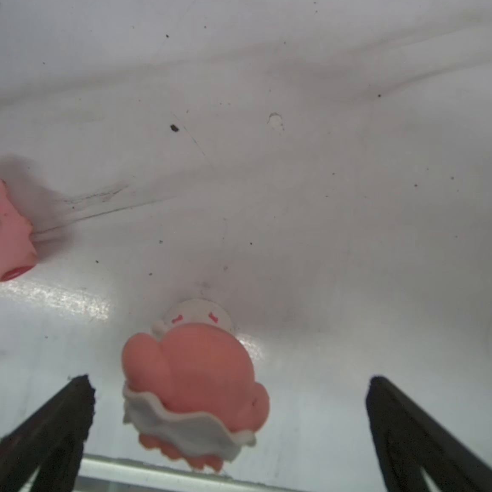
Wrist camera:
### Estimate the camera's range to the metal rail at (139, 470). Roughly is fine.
Maybe 15 centimetres.

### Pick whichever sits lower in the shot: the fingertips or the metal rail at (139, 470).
In the shot, the metal rail at (139, 470) appears lower than the fingertips.

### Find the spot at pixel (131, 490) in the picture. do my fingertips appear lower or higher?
The fingertips are higher in the picture.

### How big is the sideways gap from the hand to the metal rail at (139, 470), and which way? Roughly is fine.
Maybe 4 centimetres to the left.

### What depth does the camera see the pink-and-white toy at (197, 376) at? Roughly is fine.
About 9 centimetres from the camera.

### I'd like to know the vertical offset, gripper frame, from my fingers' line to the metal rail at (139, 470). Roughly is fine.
8 centimetres down in the wrist view.

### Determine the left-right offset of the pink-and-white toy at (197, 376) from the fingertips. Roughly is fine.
Around 1 centimetre to the left.

